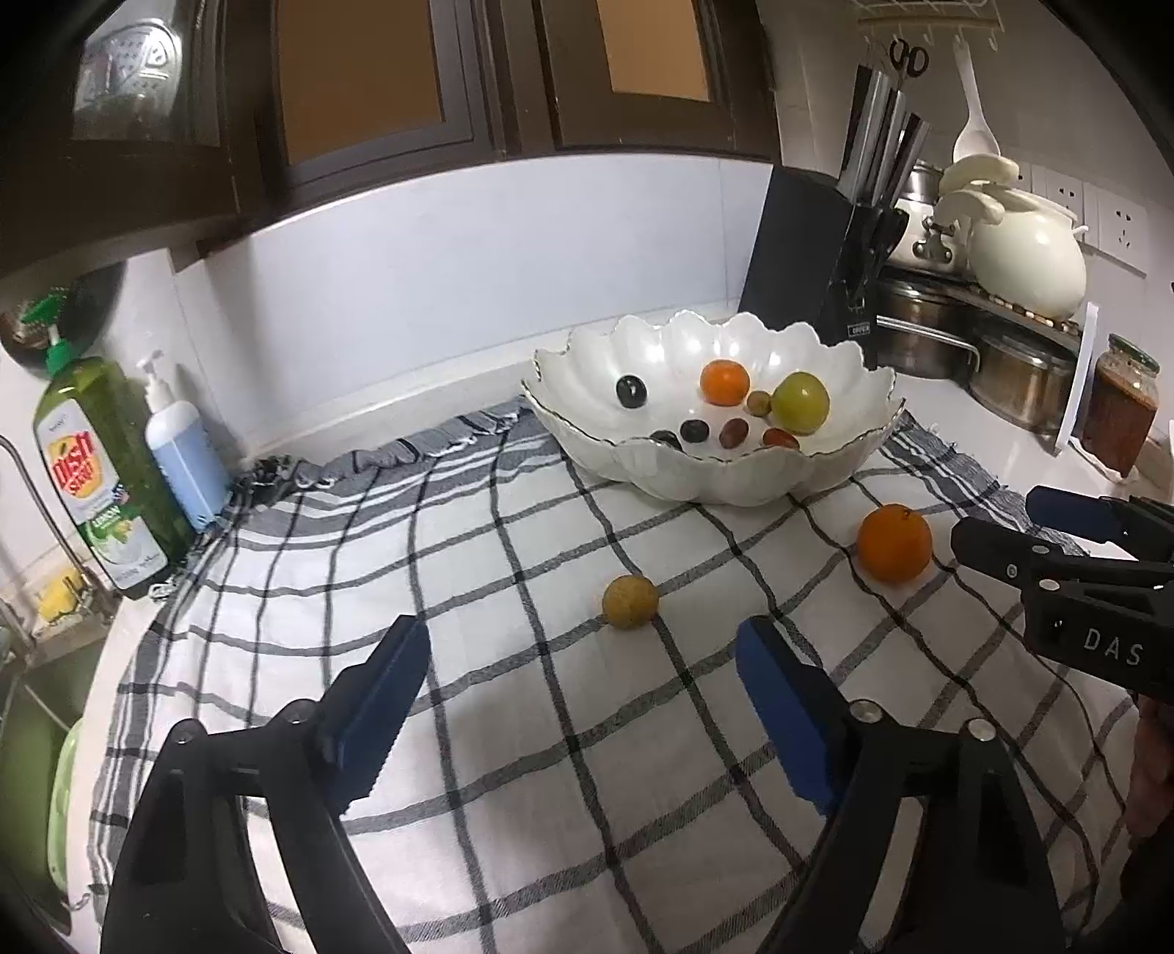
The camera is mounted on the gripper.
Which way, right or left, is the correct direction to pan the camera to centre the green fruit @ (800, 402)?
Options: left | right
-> right
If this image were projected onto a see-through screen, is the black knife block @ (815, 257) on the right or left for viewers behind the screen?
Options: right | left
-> left
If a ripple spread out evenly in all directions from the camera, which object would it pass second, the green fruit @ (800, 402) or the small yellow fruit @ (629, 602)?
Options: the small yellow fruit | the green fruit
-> the green fruit
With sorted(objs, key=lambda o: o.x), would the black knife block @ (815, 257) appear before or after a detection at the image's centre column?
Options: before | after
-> after
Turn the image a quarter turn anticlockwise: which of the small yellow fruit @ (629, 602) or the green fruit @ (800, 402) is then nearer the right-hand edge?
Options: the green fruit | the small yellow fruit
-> the small yellow fruit
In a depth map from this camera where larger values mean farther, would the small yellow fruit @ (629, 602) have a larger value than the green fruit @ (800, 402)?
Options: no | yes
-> no
